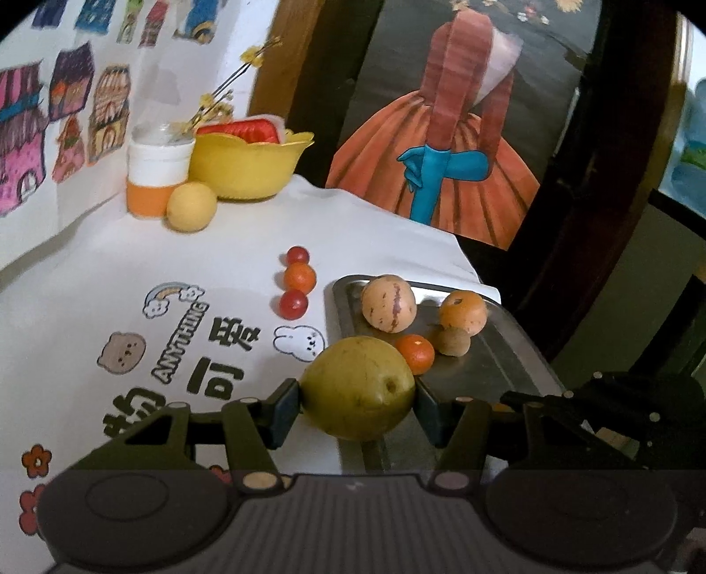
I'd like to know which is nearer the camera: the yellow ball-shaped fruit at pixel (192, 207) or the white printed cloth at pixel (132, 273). The white printed cloth
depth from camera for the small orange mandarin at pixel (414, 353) 23.5 centimetres
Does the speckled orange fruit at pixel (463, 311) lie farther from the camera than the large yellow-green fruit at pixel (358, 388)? Yes
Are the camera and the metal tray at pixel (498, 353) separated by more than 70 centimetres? No
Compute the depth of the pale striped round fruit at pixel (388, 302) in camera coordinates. 26.6 centimetres
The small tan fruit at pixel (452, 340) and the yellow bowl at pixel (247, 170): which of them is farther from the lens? The yellow bowl
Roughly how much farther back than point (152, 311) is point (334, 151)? 53.8 centimetres
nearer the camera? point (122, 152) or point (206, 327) Point (206, 327)
